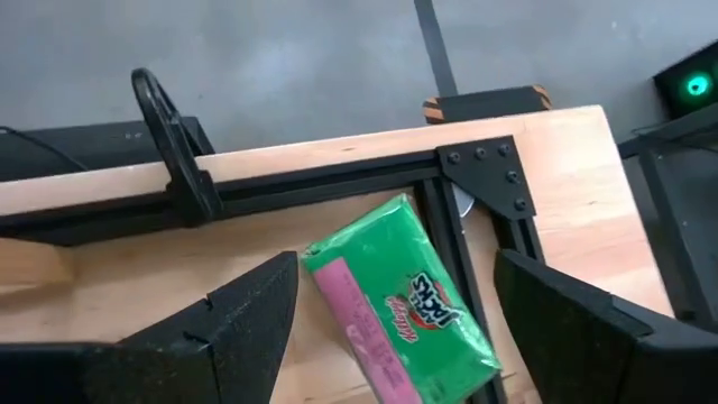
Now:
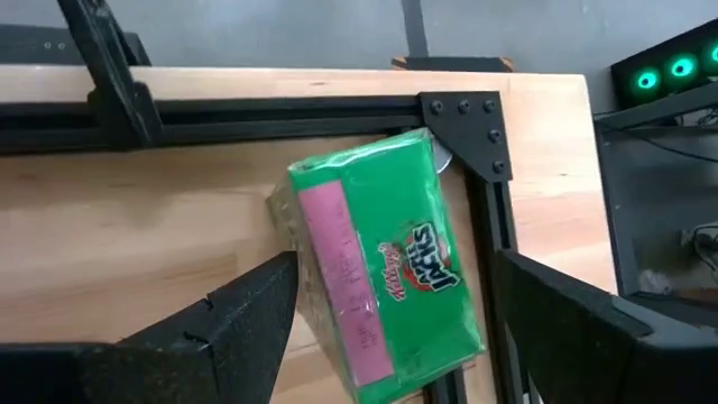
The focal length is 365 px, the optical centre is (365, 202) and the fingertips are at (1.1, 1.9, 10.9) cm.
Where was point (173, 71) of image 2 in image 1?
[228, 155]
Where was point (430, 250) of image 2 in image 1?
[429, 295]
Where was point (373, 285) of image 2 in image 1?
[388, 334]
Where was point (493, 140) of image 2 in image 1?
[511, 181]
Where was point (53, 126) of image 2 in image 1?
[141, 212]
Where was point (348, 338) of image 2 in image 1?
[377, 379]
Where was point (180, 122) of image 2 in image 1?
[235, 198]
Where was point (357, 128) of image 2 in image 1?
[385, 184]
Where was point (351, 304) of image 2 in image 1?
[374, 353]
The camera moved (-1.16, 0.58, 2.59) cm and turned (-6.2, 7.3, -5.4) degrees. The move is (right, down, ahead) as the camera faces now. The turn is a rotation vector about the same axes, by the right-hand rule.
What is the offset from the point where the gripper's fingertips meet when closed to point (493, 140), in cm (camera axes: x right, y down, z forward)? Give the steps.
In image 1: (511, 181)
Lens distortion: small
Without the rotation = (511, 181) rotated by (6.2, -7.3, 5.4) degrees = (464, 154)
Parallax in x = 464 − 493 = -29 px
Pixels from centre = 464 − 365 = 99 px
Depth = (focal length × move right − pixels from centre × move ahead) ÷ parallax = (365 × (-1.16) − 99 × 2.59) ÷ (-29) = (-423.4 − 256.41) ÷ (-29) = -679.81 ÷ (-29) = 23.4 cm
Right of the camera = (x − centre x) × depth ÷ focal length = (493 − 365) × 23.4 ÷ 365 = 8.2 cm
Down from the camera = (y − centre y) × depth ÷ focal length = (140 − 202) × 23.4 ÷ 365 = -4.0 cm
Offset = (right, down, depth) − fingertips = (8.2, -4.0, 23.4) − (1.1, 1.9, 10.9) = (7.1, -5.9, 12.5) cm
If I closed now, would that point be between the fingertips? no
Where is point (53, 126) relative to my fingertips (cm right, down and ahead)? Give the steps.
In image 1: (141, 212)
Lens distortion: small, but there's too little parallax to triangulate reliably
Depth by eye ≈ 16.5 cm
Right of the camera ≈ -14.3 cm
Down from the camera ≈ -3.5 cm
Offset = (right, down, depth) − fingertips = (-14.3, -3.5, 16.5) − (1.1, 1.9, 10.9) = (-15.4, -5.4, 5.6) cm
If I closed now, would that point be between the fingertips? no
